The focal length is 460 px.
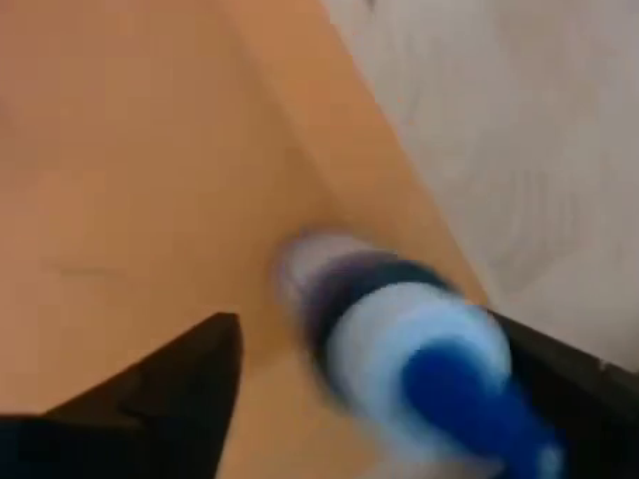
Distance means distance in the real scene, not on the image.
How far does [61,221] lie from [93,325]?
38 millimetres

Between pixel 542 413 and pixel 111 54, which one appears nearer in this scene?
pixel 542 413

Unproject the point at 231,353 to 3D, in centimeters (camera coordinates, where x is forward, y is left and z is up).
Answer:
(9.1, 1.8, -2.3)

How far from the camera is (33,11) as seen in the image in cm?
13.9

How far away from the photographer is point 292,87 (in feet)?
0.504

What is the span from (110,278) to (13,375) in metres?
0.049

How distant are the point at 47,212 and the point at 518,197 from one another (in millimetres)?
164

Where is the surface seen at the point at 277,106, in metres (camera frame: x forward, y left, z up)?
(0.155, 0.014, 0.046)

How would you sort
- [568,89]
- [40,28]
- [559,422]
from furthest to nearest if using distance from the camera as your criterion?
[568,89] > [40,28] > [559,422]

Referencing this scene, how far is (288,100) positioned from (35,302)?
0.365 feet

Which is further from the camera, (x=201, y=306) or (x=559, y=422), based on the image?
(x=201, y=306)

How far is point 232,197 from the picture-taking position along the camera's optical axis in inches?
6.22

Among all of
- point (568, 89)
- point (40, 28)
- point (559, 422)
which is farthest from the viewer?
point (568, 89)

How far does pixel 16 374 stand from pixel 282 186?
0.114m

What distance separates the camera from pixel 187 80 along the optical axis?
0.491ft

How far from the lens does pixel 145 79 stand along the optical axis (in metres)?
0.148

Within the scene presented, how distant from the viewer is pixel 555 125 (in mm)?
164

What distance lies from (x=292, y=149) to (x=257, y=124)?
0.015 m

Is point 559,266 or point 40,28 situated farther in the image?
point 559,266

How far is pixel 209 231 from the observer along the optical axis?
15.9 cm

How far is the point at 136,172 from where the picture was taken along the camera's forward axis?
0.152m

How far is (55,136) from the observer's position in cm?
14.6

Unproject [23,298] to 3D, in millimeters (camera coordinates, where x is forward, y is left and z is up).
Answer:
(152, 102, -20)
